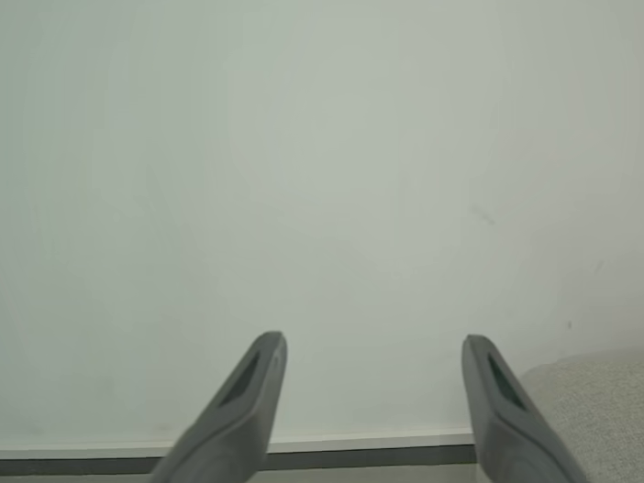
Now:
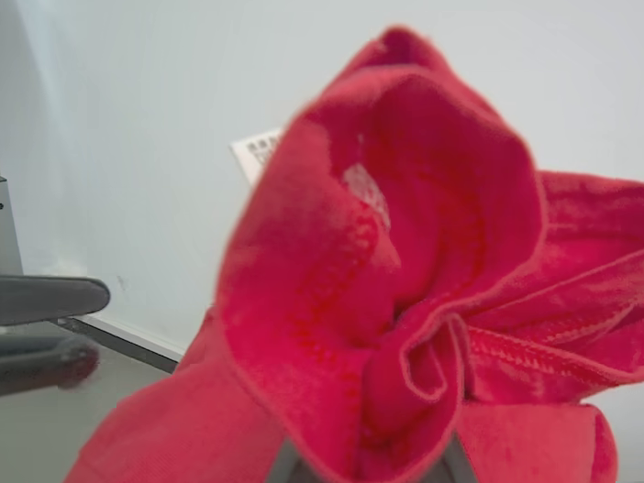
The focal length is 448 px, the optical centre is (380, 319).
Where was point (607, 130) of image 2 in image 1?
[341, 79]
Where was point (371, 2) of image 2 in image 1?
[75, 7]
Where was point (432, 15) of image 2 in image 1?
[141, 7]
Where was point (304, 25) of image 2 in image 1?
[12, 46]
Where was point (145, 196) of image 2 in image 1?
out of view
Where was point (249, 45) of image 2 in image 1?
out of view
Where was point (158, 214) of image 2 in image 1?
out of view
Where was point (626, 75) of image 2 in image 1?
[337, 25]
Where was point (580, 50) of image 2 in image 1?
[290, 11]
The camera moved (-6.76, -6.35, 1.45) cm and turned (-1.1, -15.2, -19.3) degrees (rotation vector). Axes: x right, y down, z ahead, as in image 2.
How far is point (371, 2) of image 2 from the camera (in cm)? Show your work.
Same point in image 1: (75, 7)
Lens distortion: too large to triangulate
Depth by eye ≈ 56.8 cm
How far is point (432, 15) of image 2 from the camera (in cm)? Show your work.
Same point in image 1: (141, 7)
Lens distortion: too large to triangulate
Depth by eye ≈ 54.4 cm
